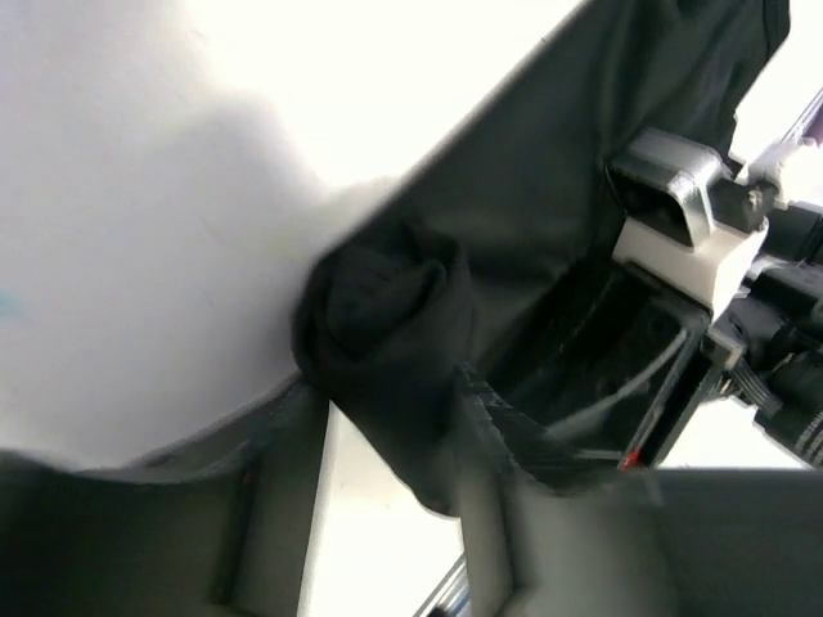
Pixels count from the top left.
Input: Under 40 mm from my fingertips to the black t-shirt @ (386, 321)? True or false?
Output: true
